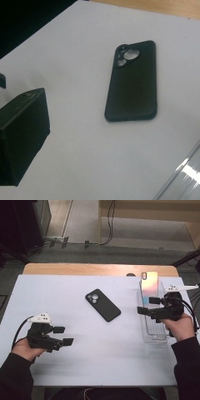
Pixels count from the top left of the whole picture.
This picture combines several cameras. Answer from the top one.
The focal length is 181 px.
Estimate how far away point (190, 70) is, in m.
0.275
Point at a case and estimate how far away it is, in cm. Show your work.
Location: (133, 81)
Edges: (110, 81), (156, 81)
Size in pixels = 156 - 110 = 46 px
True size ~ 7.6 cm
Depth = focal length * true size / size in pixels = 181 * 7.6 / 46 = 29.9 cm
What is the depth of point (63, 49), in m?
0.444
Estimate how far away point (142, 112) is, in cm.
24.9
